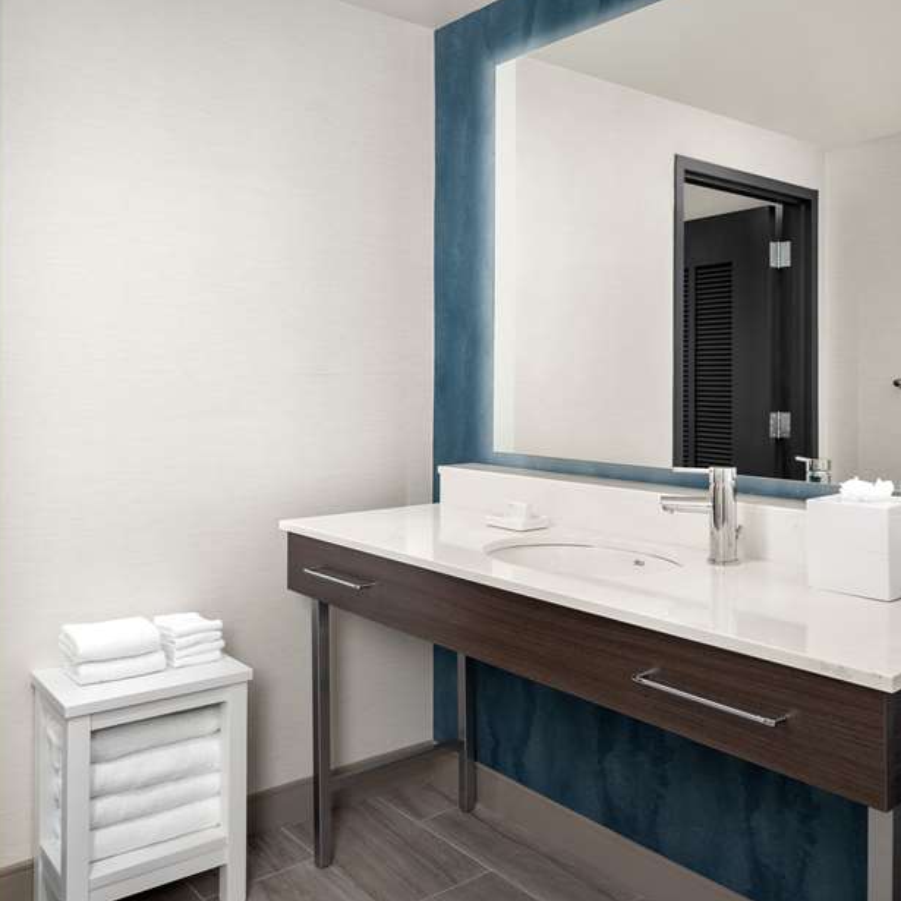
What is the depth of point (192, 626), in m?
2.198
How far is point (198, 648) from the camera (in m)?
2.209
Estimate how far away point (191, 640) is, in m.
2.207
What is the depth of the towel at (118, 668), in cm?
212.2
